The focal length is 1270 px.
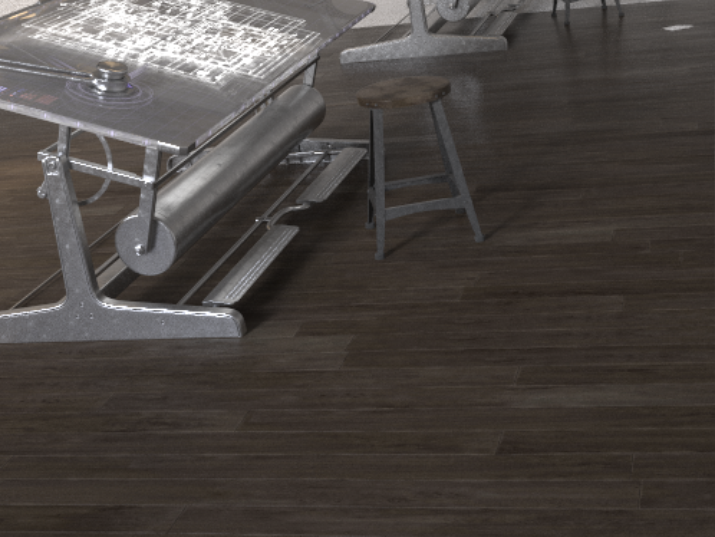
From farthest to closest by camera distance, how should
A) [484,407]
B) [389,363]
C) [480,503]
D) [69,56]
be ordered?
[69,56] → [389,363] → [484,407] → [480,503]

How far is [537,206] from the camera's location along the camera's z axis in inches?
175

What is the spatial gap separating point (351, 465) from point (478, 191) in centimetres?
194

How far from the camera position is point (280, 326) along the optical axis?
3.78 m

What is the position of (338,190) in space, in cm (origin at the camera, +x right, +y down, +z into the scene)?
(-7, -31, 497)

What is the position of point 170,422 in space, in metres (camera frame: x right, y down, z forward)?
(-0.47, 0.39, 3.30)

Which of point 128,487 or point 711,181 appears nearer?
point 128,487

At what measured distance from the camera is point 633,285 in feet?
12.1

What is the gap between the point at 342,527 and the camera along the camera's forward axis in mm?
2724

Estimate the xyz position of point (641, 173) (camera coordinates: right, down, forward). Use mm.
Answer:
(1044, -351, 4629)

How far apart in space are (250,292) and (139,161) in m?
1.95

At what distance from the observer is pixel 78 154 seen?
20.1 ft

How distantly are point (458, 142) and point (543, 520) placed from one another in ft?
9.56

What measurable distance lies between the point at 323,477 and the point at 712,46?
167 inches

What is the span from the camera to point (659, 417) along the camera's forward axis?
9.67 feet

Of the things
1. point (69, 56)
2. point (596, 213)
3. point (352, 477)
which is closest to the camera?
point (352, 477)

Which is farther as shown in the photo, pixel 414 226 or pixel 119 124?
pixel 414 226

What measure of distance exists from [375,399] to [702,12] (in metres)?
4.79

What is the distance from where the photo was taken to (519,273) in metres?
3.89

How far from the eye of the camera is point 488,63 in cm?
673

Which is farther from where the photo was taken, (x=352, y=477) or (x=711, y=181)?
(x=711, y=181)

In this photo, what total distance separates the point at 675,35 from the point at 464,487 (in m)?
4.56

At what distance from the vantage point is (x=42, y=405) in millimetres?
3520
